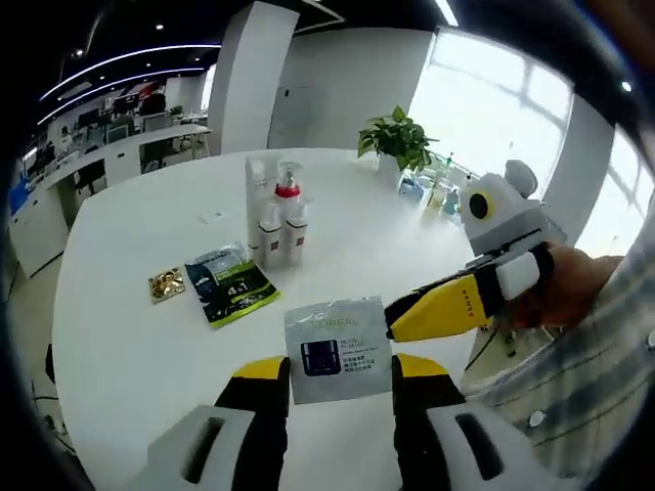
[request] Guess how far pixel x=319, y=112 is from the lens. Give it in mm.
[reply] I'd estimate 2540 mm.
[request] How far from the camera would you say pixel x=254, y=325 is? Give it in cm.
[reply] It's about 27.0 cm away.
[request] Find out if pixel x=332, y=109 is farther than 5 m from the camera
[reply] nope
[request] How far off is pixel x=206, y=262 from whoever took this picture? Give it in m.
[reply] I'd estimate 0.330 m.
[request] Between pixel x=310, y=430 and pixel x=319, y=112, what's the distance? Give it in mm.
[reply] That's roughly 3284 mm.
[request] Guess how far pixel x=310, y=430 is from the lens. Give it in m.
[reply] That's 0.181 m.
